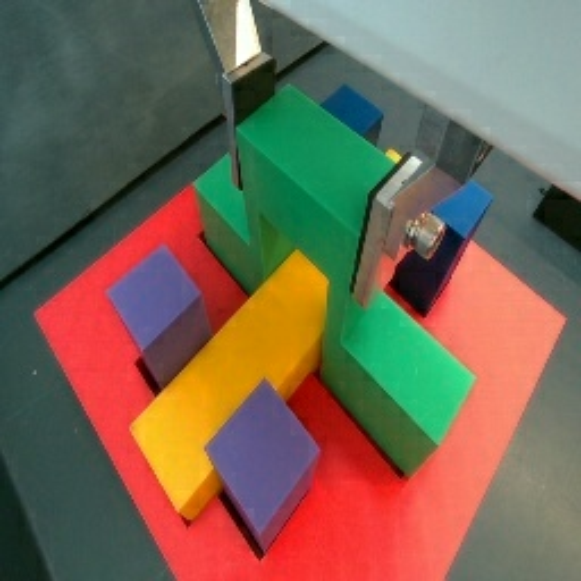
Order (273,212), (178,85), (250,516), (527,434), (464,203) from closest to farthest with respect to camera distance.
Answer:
(250,516)
(273,212)
(464,203)
(527,434)
(178,85)

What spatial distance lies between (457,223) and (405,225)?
0.084m

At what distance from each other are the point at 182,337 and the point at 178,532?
2.72 inches

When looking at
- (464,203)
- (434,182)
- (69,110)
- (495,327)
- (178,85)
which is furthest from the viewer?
(178,85)

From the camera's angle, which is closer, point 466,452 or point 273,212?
point 273,212

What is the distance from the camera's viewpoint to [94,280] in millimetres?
221

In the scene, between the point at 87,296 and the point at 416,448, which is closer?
the point at 416,448

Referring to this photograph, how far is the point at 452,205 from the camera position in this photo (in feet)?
0.583

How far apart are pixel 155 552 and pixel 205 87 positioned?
30.5 cm

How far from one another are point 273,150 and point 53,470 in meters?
0.211

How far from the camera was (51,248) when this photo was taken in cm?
30.0

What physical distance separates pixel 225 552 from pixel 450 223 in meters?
0.158

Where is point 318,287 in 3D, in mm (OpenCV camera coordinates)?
(19, -2, 188)

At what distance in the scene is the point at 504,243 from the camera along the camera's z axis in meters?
0.309

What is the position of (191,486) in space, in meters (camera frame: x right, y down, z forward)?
(-0.038, 0.060, 0.146)

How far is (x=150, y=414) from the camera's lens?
15.7cm

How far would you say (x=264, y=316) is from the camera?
0.180m

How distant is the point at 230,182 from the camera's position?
209mm

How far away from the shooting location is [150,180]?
334 mm

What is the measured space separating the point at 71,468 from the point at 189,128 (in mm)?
243

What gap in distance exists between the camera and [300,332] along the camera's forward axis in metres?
0.177

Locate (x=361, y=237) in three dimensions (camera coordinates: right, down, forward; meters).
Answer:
(0.026, -0.014, 0.117)

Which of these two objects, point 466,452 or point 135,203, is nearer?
point 466,452
